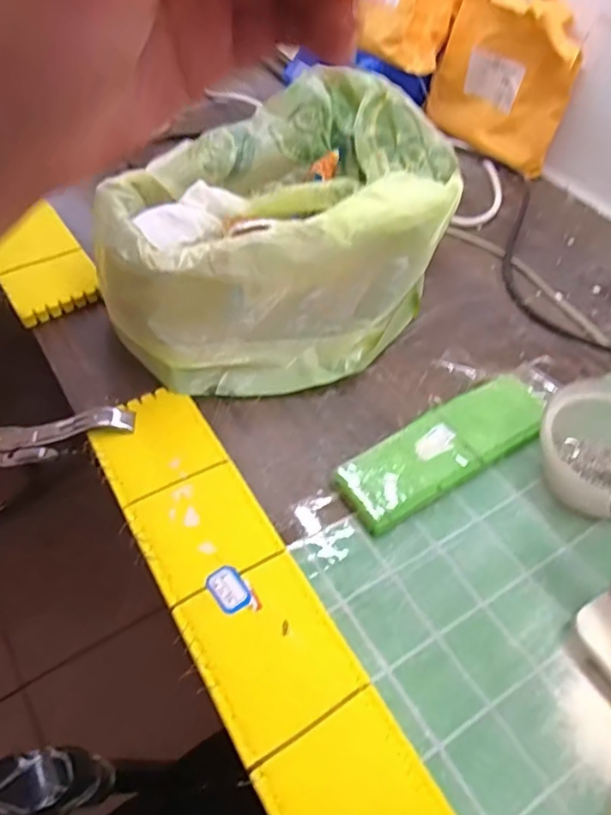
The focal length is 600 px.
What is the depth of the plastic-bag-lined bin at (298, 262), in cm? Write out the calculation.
Edges: (93, 200), (460, 198)
Physical span ≈ 31.2 cm
Span in pixels = √((460 − 93)² + (200 − 198)²) = 367 px
Distance from the camera = focal length × physical span ÷ span in pixels = 600 × 31.2 ÷ 367 = 51.0 cm
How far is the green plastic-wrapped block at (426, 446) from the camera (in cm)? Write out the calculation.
Edges: (349, 507), (534, 391)
Physical span ≈ 16.4 cm
Span in pixels = √((534 − 349)² + (507 − 391)²) = 218 px
Distance from the camera = focal length × physical span ÷ span in pixels = 600 × 16.4 ÷ 218 = 45.1 cm
